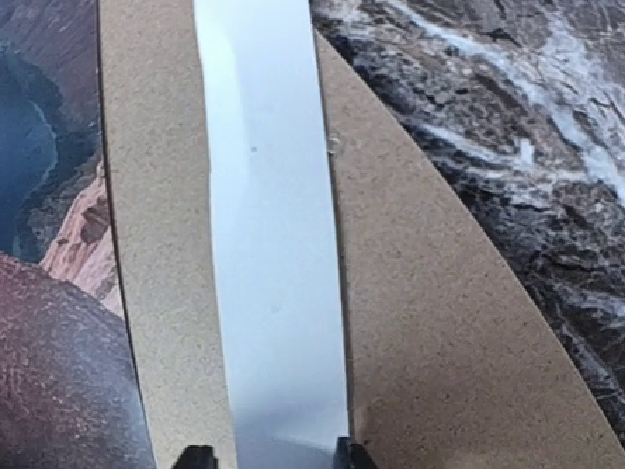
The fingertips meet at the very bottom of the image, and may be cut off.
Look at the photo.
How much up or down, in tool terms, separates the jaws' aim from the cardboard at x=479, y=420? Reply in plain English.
Nudge it 10 mm up.
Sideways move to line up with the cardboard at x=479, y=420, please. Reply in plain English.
About 43 mm right, I think.
